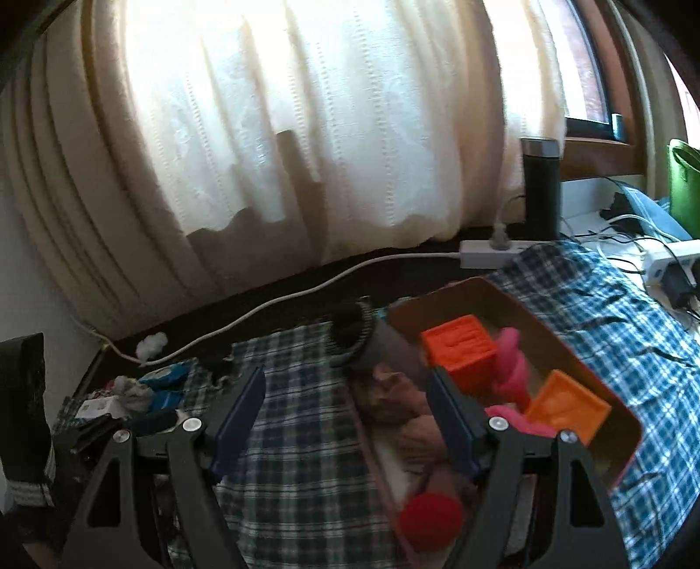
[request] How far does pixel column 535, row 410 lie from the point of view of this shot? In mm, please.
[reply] approximately 134mm
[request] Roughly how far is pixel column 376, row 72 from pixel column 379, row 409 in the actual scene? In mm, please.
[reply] approximately 375mm
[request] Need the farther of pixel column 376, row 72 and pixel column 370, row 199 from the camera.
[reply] pixel column 370, row 199
